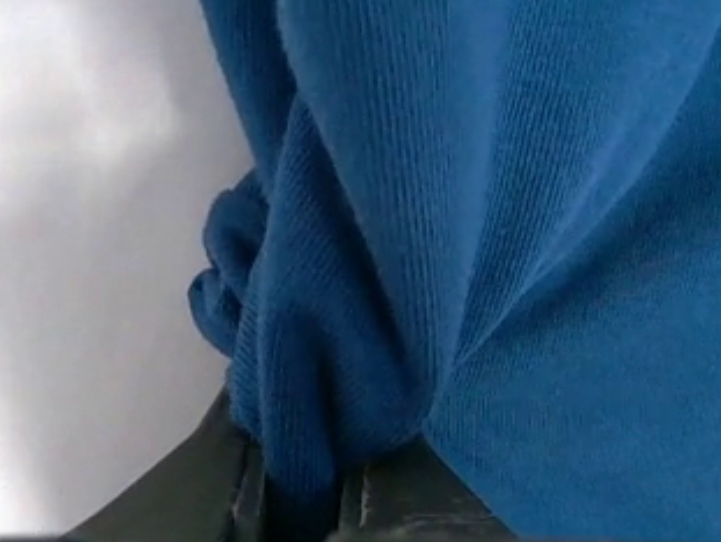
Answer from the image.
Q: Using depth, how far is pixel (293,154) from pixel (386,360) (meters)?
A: ~0.025 m
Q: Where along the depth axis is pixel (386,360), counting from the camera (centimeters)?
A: ~10.4 cm
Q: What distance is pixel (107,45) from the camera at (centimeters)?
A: ~12.5 cm
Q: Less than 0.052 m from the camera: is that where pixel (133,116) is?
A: no
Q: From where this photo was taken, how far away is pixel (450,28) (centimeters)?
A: ~9.5 cm
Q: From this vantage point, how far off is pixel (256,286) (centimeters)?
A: ~10.2 cm
